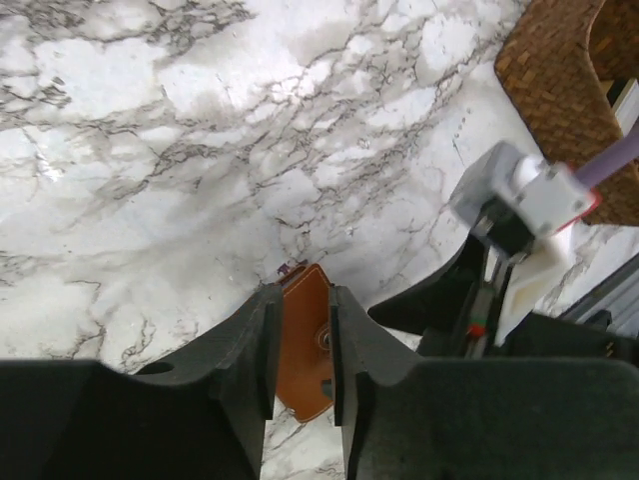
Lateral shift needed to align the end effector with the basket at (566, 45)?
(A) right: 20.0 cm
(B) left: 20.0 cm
(A) right: 20.0 cm
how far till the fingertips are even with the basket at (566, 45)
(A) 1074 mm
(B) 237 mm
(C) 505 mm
(B) 237 mm
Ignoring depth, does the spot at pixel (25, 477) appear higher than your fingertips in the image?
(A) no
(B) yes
(A) no
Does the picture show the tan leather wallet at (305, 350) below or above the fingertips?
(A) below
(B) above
(A) below
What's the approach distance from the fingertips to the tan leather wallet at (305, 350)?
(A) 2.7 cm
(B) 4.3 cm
(B) 4.3 cm
